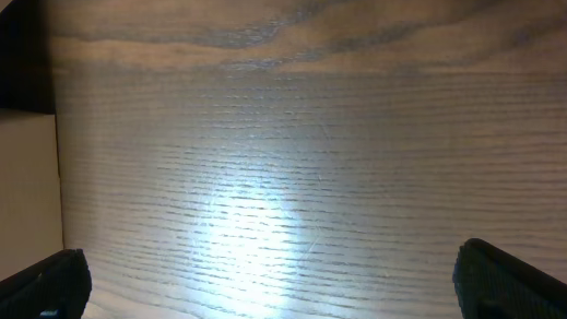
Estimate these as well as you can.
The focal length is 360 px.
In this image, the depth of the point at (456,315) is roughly 8.6 centimeters.
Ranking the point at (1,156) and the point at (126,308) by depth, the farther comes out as the point at (126,308).
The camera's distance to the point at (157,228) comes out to 23.8 centimeters.
